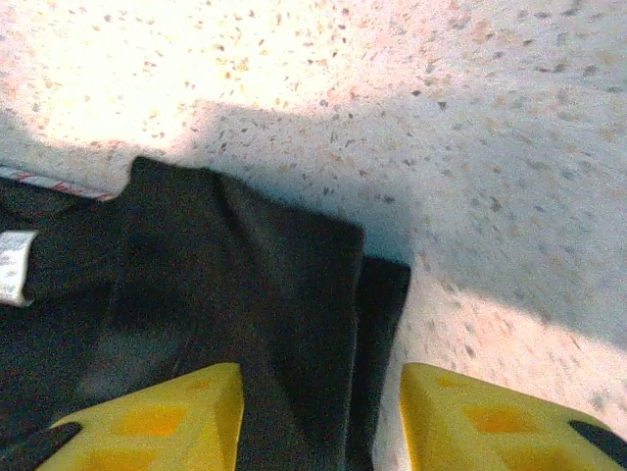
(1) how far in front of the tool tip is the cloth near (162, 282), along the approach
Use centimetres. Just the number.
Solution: 3.4
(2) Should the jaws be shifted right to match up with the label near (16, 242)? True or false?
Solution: False.
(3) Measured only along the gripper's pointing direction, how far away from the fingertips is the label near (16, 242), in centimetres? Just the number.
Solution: 6.0
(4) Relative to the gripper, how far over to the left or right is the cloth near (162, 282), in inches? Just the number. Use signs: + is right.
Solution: -2.0
